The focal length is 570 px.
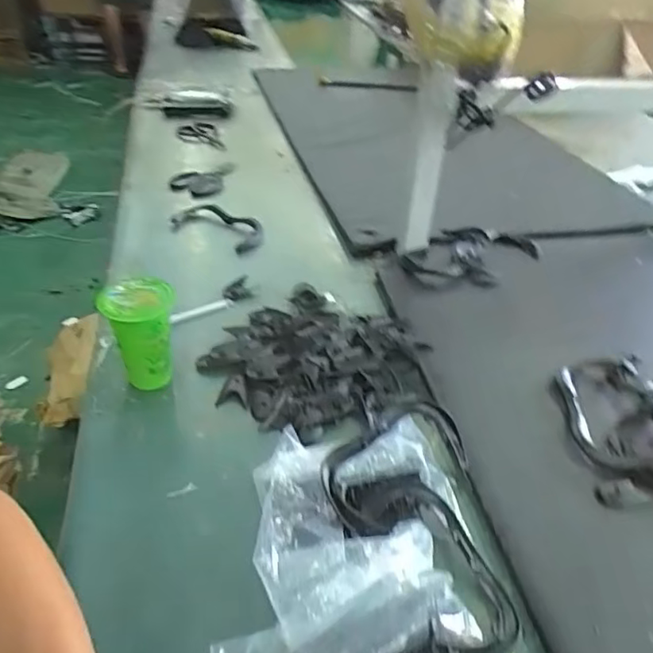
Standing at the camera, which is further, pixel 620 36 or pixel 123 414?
pixel 620 36

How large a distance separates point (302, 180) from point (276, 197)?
4.29 inches

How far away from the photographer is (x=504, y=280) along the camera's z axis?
96.0cm

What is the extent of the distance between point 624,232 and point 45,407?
139.0 centimetres

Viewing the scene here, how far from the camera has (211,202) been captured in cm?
114.4

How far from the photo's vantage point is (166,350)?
0.714 metres

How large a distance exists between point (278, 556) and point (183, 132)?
1159 millimetres

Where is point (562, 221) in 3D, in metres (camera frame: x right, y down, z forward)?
(0.450, -0.201, 1.091)

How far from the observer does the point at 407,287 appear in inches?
37.50

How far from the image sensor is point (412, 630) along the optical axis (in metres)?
0.501

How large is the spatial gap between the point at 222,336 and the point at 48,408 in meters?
0.836

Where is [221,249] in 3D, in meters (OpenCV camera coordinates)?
(-0.188, -0.138, 1.021)

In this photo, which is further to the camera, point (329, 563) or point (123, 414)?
point (123, 414)

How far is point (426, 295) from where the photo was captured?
0.943m

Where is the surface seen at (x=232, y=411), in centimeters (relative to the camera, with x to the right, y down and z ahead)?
(-11.7, 10.6, 71.2)

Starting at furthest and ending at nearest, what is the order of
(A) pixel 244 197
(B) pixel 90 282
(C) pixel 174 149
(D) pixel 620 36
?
(B) pixel 90 282, (D) pixel 620 36, (C) pixel 174 149, (A) pixel 244 197

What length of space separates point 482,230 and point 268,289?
41.8 cm

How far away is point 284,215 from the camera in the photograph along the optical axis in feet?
3.793

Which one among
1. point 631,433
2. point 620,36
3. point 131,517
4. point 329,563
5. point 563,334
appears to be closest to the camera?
point 329,563

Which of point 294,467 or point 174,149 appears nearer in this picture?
point 294,467

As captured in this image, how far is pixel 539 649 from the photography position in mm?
512

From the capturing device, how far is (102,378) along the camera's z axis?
728 millimetres

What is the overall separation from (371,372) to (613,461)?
0.308 m
